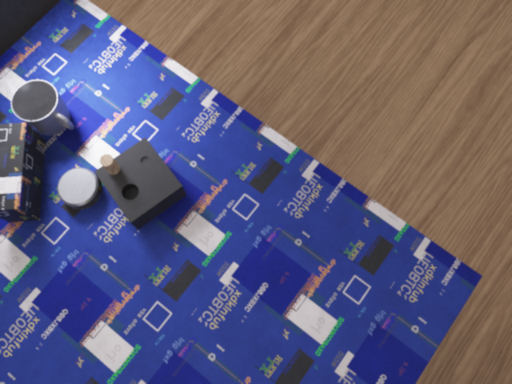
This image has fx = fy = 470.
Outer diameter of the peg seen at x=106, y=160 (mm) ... 26
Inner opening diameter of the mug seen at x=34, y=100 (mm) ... 93
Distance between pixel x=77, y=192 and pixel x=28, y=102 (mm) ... 244
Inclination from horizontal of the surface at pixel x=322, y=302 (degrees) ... 0
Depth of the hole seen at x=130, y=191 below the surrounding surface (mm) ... 26
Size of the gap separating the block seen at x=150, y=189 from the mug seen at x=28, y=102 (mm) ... 123
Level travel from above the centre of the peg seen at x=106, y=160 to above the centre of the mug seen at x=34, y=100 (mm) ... 221
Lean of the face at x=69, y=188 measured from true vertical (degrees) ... 90
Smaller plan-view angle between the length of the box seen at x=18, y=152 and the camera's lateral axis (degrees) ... 86
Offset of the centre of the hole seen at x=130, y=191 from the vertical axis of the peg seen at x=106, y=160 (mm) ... 62
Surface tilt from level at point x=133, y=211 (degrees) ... 0
